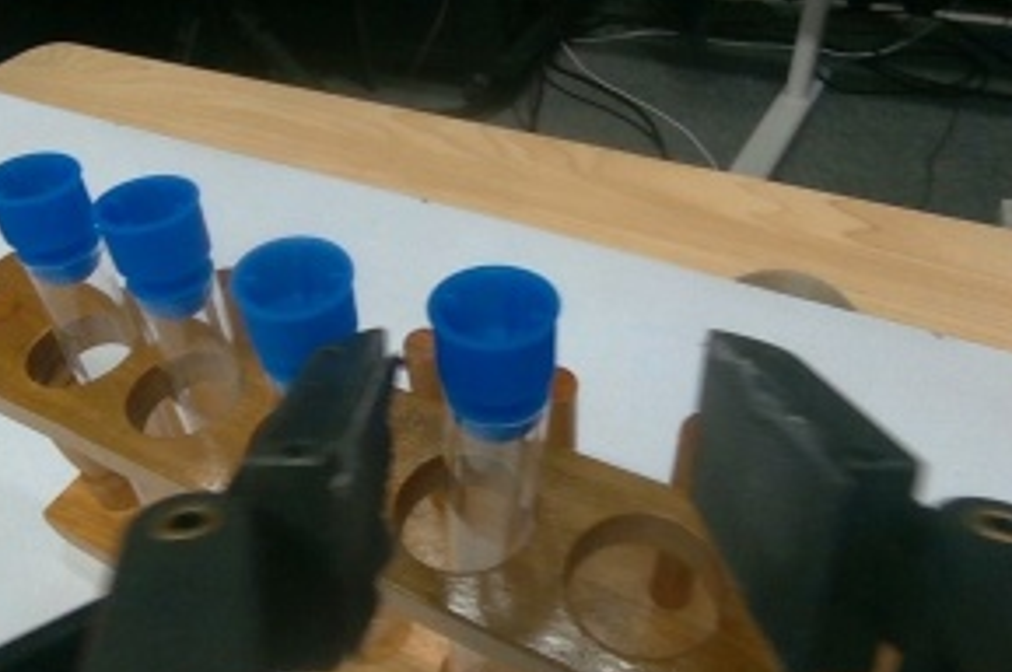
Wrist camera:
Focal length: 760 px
Measured across, the blue cap located at column 33, row 190 comes to 1.6 cm.
The physical length of the blue cap located at column 33, row 190 comes to roughly 2.3 cm.
Of the test tube located at column 491, row 309 and the blue cap located at column 33, row 190, the one farther from the camera is the blue cap.
